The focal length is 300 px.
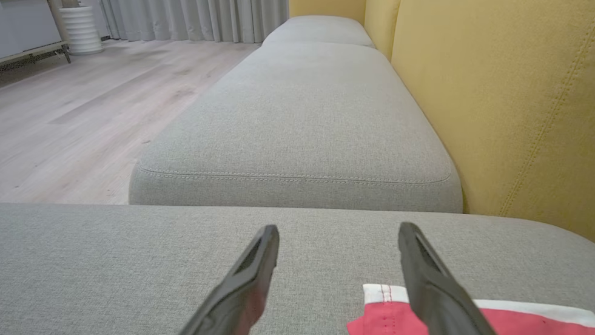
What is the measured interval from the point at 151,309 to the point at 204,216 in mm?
127

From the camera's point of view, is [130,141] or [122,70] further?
[122,70]

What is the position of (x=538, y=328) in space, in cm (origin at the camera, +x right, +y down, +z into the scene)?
(14.1, 9.3, 14.6)

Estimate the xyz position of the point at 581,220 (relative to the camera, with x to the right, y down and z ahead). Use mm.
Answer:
(411, 73, 374)

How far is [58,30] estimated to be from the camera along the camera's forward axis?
8.267 feet

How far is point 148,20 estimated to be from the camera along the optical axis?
346.0cm

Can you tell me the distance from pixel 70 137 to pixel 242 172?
1.294 meters

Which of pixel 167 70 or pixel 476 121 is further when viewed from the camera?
pixel 167 70

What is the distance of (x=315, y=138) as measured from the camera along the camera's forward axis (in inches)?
20.14

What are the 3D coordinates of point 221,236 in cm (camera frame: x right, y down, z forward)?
(-7.3, 6.6, 28.9)

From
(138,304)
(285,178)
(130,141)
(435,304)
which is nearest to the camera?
(435,304)

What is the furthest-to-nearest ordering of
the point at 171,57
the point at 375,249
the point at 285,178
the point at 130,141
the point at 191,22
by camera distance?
the point at 191,22
the point at 171,57
the point at 130,141
the point at 285,178
the point at 375,249

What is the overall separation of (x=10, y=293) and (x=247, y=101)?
1.612 ft

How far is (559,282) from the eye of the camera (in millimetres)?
228

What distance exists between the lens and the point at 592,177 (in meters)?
0.345

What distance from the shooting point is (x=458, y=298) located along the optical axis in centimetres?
6.7

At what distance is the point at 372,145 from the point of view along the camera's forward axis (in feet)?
1.631

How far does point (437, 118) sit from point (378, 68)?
1.188ft

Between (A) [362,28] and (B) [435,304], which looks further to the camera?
(A) [362,28]

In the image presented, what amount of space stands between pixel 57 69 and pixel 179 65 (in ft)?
2.850

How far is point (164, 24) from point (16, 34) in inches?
58.78

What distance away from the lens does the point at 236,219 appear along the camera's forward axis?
32.0 centimetres

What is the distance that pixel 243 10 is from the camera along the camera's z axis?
10.856 feet
